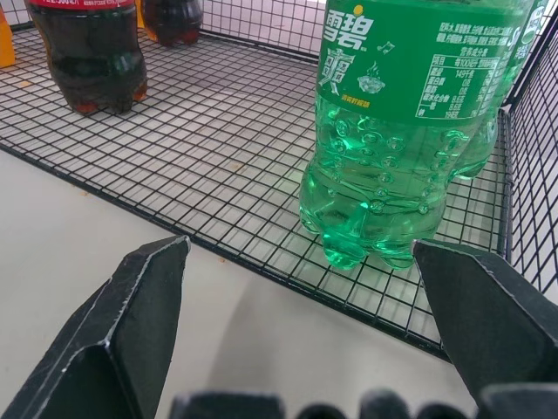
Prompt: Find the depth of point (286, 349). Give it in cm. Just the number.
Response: 12.7

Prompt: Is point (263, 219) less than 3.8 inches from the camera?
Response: No.

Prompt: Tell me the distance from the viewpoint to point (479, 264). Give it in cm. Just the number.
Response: 7.3

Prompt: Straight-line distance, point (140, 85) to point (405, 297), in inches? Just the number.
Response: 9.1

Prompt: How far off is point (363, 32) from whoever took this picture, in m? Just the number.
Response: 0.102

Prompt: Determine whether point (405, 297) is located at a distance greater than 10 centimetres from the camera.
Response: Yes.

